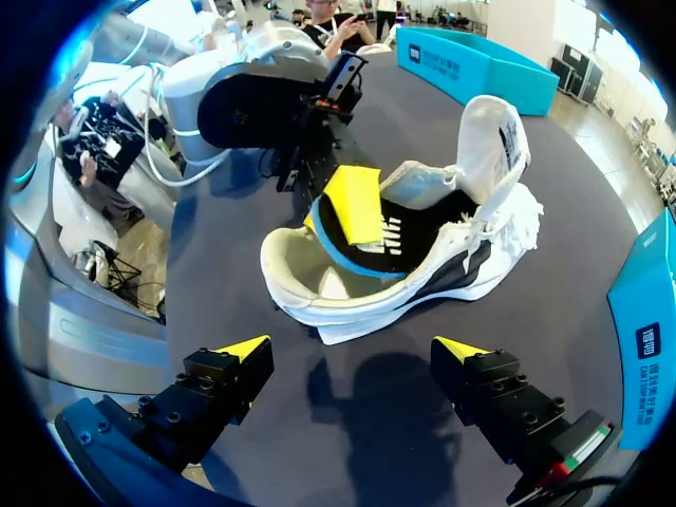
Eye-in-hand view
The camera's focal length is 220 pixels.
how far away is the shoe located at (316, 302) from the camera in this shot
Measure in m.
By my estimate, the shoe located at (316, 302) is 0.130m from the camera.
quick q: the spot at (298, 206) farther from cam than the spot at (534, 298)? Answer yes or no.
yes
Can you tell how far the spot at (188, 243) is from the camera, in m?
The spot at (188, 243) sits 0.292m from the camera.
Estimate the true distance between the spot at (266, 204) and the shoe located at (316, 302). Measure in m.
The 3D distance between the spot at (266, 204) and the shoe located at (316, 302) comes to 0.219m.
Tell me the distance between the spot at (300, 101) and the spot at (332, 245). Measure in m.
From the spot at (300, 101) to the spot at (332, 245) it is 0.103m.
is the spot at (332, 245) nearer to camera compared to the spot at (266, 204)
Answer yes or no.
yes
